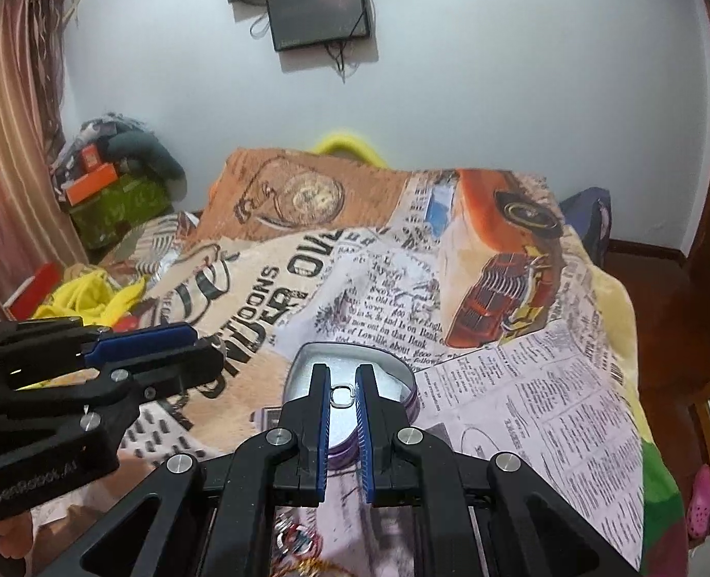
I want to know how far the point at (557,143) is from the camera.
107.7 centimeters

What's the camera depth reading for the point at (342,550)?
14.1 centimeters

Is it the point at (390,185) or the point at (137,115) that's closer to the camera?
the point at (390,185)

